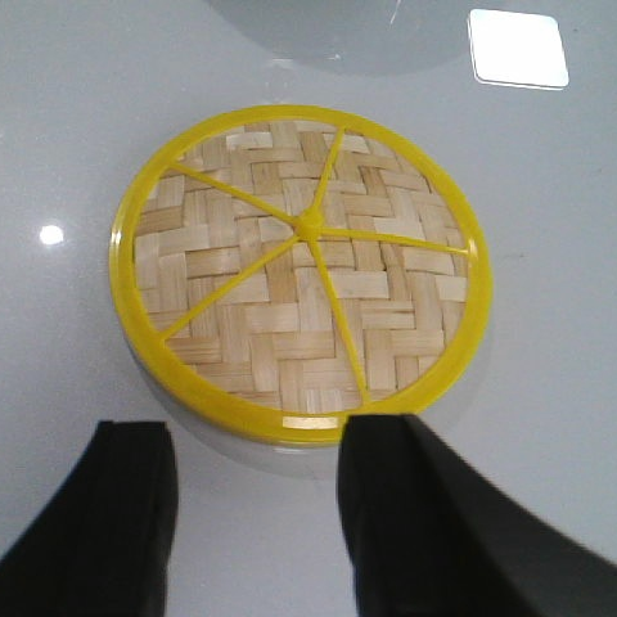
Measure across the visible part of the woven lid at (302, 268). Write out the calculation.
Real size: about 21.9 cm
Edges: (126, 332), (468, 209)
Size in the image = sqrt((468 - 126)^2 + (332 - 209)^2) = 363 px
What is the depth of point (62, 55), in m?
0.446
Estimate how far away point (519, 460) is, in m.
0.346
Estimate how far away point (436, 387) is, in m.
0.340
